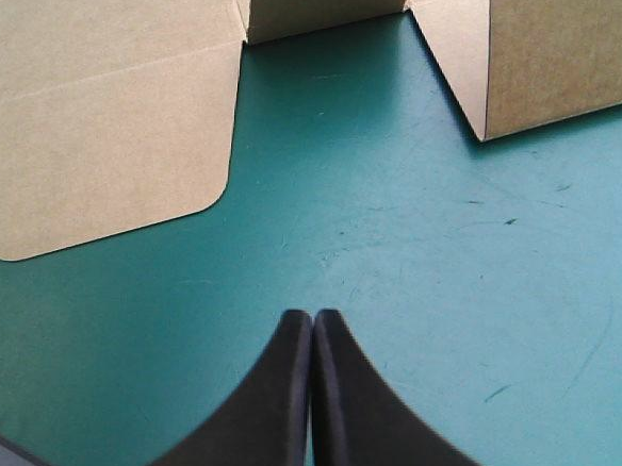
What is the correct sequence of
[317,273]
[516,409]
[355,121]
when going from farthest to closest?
[355,121], [317,273], [516,409]

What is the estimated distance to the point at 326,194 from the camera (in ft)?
0.85

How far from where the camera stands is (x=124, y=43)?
0.31 meters

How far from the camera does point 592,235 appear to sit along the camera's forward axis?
24.6cm

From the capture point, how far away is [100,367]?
9.14 inches

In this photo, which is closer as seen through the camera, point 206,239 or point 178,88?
point 206,239

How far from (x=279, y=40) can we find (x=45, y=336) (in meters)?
0.20

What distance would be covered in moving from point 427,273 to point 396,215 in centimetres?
3.2

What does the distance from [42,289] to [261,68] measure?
16.1 centimetres

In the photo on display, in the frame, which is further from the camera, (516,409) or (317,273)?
(317,273)

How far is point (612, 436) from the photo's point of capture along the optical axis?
0.698ft

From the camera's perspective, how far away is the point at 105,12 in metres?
0.32

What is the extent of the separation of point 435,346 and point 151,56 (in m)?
0.22

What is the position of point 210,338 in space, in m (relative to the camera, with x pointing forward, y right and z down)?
(0.235, -0.044, 0.047)

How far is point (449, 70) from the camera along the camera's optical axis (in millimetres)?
286

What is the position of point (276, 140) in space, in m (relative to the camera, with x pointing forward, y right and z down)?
(0.275, -0.018, -0.049)

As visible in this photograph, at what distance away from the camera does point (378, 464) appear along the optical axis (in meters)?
0.07

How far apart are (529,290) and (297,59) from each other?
17.3 centimetres

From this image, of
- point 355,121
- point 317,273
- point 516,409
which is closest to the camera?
point 516,409

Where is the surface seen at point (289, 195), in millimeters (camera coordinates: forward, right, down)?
(261, -11, -19)

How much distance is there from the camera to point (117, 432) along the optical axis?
0.727ft

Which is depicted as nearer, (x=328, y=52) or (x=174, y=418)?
(x=174, y=418)

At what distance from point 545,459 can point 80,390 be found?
0.19m
